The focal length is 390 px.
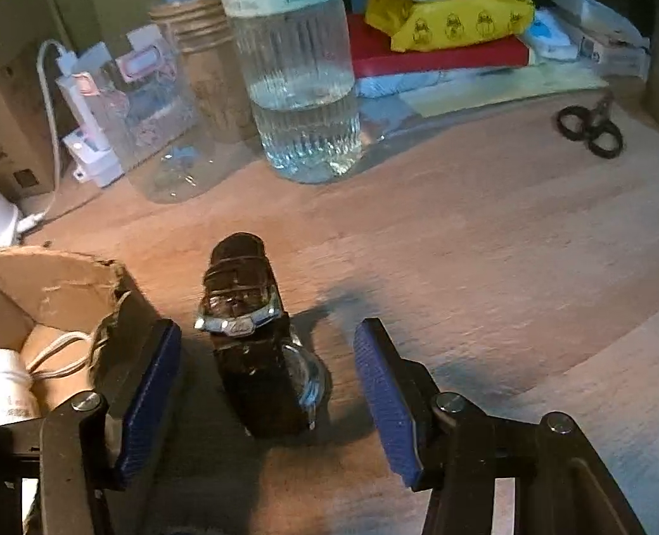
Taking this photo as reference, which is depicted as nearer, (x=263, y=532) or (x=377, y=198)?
(x=263, y=532)

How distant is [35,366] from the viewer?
15.6 centimetres

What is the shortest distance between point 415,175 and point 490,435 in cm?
17.7

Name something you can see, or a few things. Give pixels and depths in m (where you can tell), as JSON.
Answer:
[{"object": "water bottle", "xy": [280, 19]}, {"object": "dark wristwatch", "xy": [255, 348], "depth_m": 0.110}, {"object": "clear jar", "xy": [159, 120]}]

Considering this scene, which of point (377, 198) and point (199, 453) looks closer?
point (199, 453)

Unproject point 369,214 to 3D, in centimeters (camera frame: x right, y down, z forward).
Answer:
(2.2, -2.8, 21.0)

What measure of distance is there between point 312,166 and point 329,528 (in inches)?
7.30

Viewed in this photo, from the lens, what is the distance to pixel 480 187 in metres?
0.21

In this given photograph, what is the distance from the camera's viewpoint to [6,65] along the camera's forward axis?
0.588ft

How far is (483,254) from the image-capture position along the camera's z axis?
0.19m

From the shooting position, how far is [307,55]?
6.43 inches

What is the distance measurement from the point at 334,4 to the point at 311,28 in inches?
0.68

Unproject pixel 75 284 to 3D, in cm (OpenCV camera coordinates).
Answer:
(-9.7, 0.9, 12.7)

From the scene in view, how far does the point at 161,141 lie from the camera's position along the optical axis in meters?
0.19

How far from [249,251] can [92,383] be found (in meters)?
0.07

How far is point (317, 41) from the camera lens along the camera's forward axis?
0.524ft

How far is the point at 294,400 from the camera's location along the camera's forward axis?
12.2cm

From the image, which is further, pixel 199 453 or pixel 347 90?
pixel 347 90
